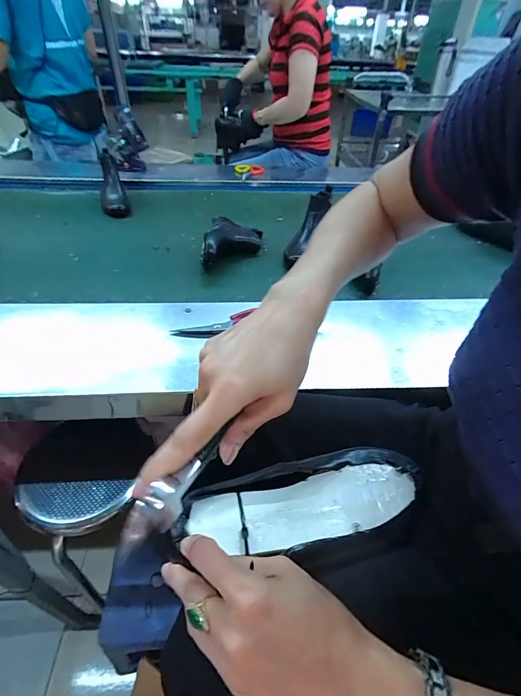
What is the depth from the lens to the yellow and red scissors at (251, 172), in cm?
132.9
